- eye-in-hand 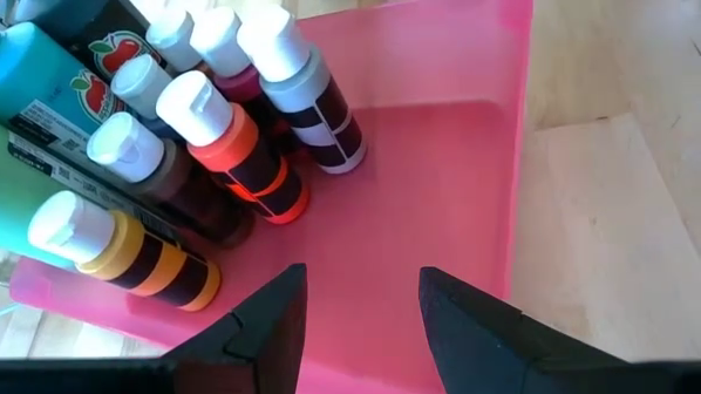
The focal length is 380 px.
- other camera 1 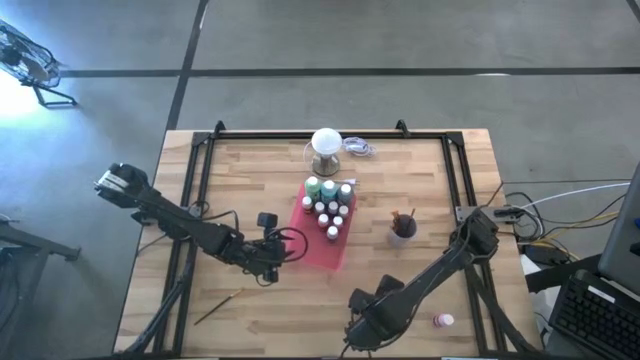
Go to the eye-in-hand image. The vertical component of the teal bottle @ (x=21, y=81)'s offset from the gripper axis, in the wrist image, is 2.1 inches up.
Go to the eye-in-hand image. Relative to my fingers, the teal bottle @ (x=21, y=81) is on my left.
